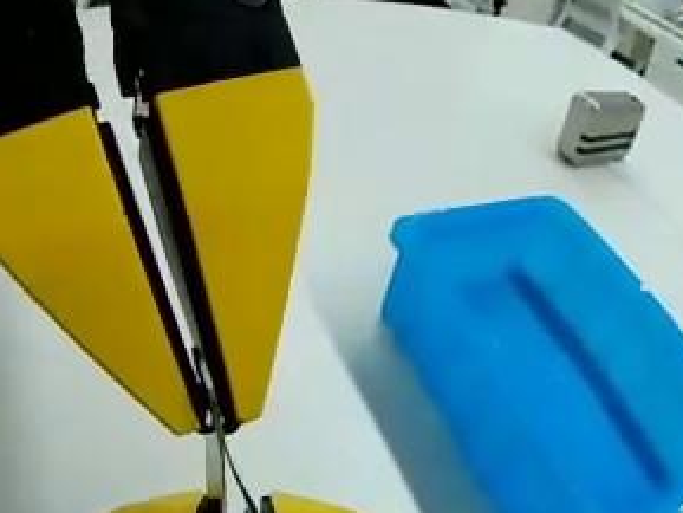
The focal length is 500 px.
1. What's the length of the vector from the spot at pixel (613,398) to the spot at pixel (530,183) (cm)? A rough figure will do.
21 cm
2. What's the length of the vector from the spot at pixel (180,400) to the spot at pixel (388,436) (cm)? A rough figure will do.
15 cm
3. What's the length of the vector from the spot at pixel (566,13) to the spot at pixel (618,502) (cm)? A rough figure will do.
291 cm
4. I want to know how far the spot at pixel (180,400) is from the camera. Measure in cm. A rough figure will do.
7 cm
5. How far from the camera would you say the spot at pixel (618,502) is (cm)? A rough figure will do.
19 cm
